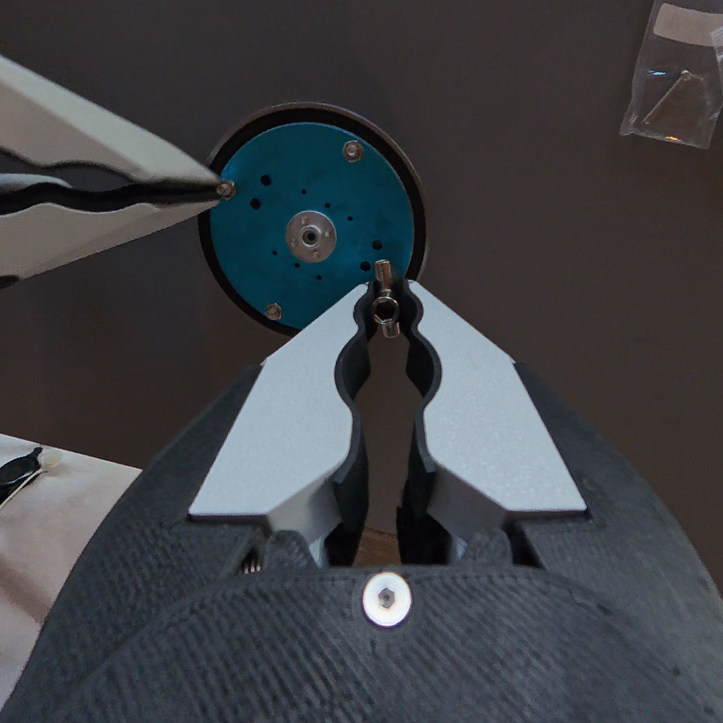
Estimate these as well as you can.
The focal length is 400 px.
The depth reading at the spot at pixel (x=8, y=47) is 6 in.
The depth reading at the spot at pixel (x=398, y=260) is 6 in.
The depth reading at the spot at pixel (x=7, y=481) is 14 in.
